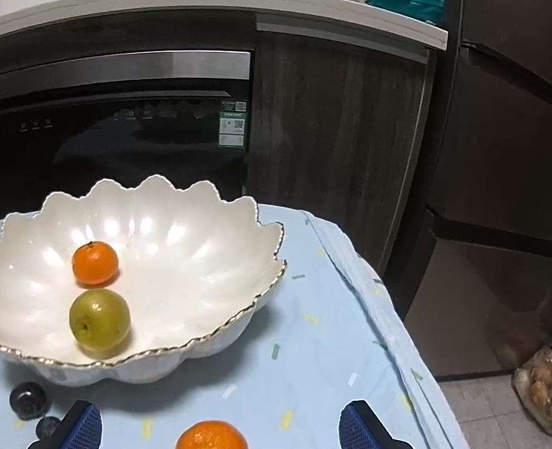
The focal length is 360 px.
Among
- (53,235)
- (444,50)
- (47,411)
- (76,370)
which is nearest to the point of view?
(76,370)

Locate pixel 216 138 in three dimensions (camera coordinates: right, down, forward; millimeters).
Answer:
(-99, -153, 612)

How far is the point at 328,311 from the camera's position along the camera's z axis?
1.059 feet

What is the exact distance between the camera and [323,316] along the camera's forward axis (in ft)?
1.038

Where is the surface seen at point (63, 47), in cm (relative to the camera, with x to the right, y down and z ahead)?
(-33.9, -32.9, 48.4)

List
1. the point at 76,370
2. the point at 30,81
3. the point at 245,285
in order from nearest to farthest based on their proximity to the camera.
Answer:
the point at 76,370 → the point at 245,285 → the point at 30,81

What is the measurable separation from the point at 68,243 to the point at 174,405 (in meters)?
0.230

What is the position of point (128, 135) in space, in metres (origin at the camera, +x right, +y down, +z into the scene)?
(-0.251, -0.167, 0.584)

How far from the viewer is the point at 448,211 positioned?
0.609 metres

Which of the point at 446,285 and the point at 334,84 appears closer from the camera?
the point at 334,84

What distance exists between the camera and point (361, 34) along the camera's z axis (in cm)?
55.1

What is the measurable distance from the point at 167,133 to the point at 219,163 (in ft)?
0.353

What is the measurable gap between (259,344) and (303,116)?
1.470 ft

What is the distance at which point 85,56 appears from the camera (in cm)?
50.2

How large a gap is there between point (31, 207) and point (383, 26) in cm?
73.8

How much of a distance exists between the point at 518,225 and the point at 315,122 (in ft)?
1.544

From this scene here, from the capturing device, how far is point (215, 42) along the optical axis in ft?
1.755

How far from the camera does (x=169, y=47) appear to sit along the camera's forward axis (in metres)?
0.526

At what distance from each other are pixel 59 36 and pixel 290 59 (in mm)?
391

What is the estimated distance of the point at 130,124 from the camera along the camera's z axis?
0.575m

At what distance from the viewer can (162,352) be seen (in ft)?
0.574

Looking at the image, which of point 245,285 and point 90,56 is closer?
point 245,285
